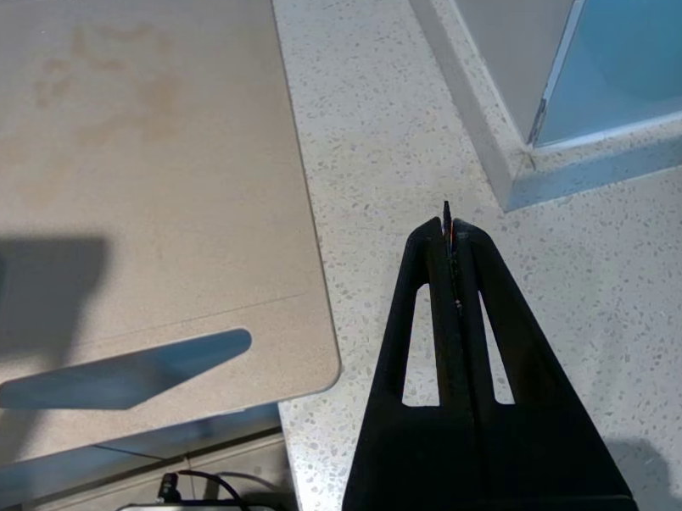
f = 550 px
[INFO] camera-to-point [545, 89] distance (mm): 284
[INFO] spatial distance point [322, 411] to point [47, 354] (mm): 166
[INFO] depth reading for point [302, 251] (mm): 352
[INFO] point [322, 411] compared to point [466, 114], nearer: point [322, 411]
[INFO] depth separation point [648, 18] to point [47, 354] (mm): 84
[INFO] point [133, 305] camera distance (mm): 344
[INFO] distance point [648, 18] to point [466, 114] (mm): 137
[INFO] point [302, 251] distance from point [545, 89] (mm): 174
